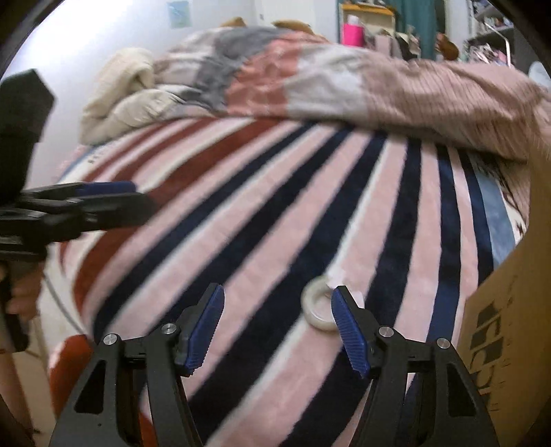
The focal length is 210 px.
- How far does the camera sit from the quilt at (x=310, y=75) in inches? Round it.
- 13 inches
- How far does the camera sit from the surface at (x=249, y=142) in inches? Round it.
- 13 inches
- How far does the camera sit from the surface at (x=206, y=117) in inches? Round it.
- 18 inches
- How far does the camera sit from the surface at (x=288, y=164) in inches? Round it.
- 11 inches
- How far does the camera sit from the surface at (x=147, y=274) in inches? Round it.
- 7 inches
